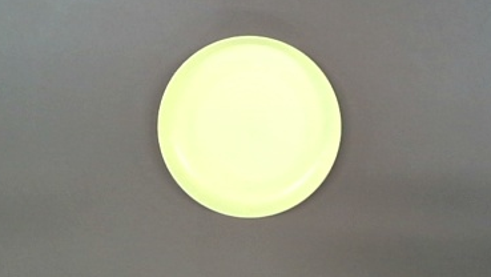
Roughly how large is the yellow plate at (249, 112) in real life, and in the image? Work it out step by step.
True size ≈ 18.5 cm
Edges: (168, 86), (330, 167)
Apparent size = √((330 - 168)² + (167 - 86)²) = 181 px
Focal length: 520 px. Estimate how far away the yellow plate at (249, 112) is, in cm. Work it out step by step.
Distance from the camera = focal length · true size / apparent size = 520 · 18.5 / 181 = 53.1 cm
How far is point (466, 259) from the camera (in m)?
0.551
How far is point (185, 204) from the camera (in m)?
0.549
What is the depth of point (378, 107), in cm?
53.7
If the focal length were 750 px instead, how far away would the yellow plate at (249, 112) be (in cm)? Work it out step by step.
Distance from the camera = focal length · true size / apparent size = 750 · 18.5 / 181 = 76.7 cm
